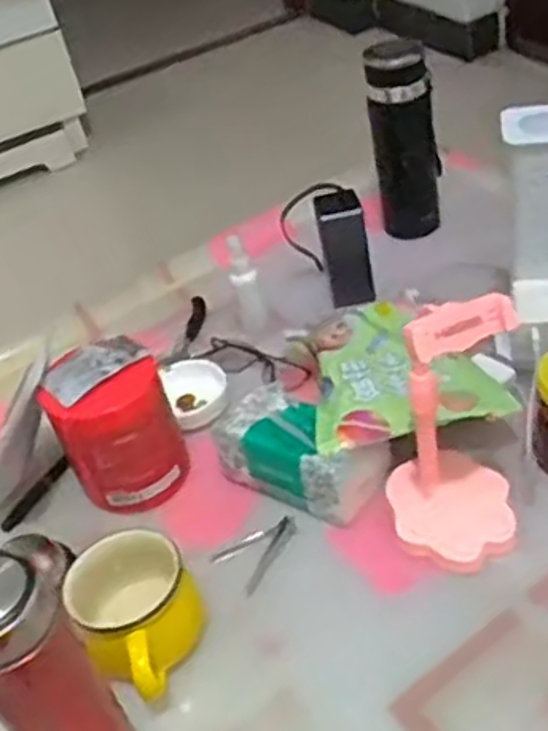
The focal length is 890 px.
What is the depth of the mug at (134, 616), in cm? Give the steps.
Edge pixels: (85, 549), (165, 697)
Real size: about 13.1 cm
Size in the image = sqrt((165 - 85)^2 + (697 - 549)^2) = 168 px
Distance from the camera = focal length * real size / size in the image = 890 * 13.1 / 168 = 69.4 cm
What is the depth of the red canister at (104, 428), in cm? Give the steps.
Edge pixels: (80, 347), (157, 505)
Real size: about 16.1 cm
Size in the image = sqrt((157 - 80)^2 + (505 - 347)^2) = 176 px
Distance from the camera = focal length * real size / size in the image = 890 * 16.1 / 176 = 81.4 cm
